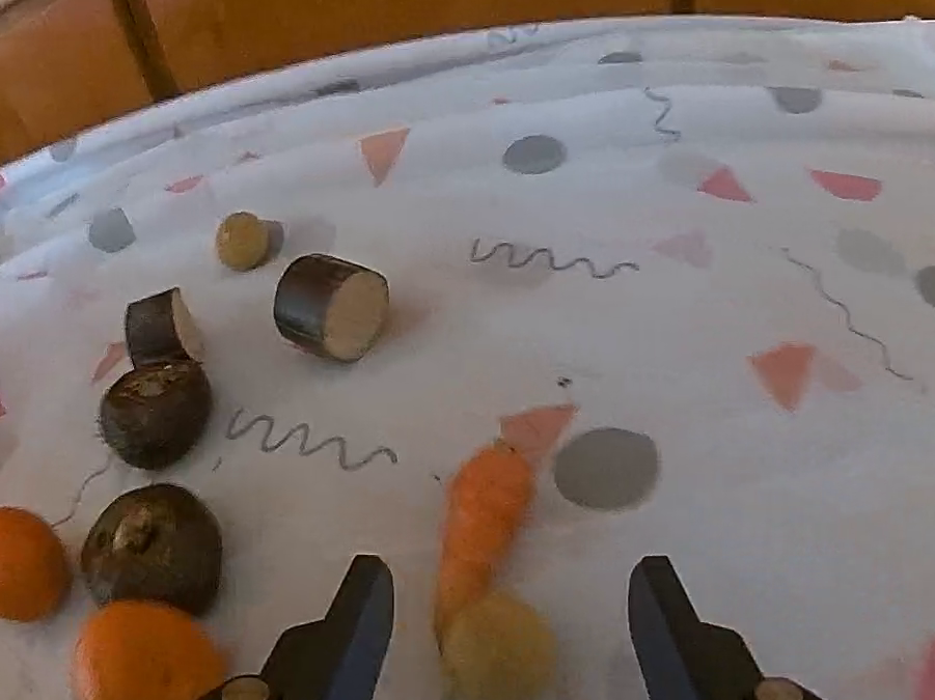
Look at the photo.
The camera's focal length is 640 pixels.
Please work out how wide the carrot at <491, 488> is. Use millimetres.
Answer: 17mm
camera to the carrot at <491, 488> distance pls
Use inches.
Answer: 6.5in
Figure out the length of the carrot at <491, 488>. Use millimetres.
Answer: 53mm
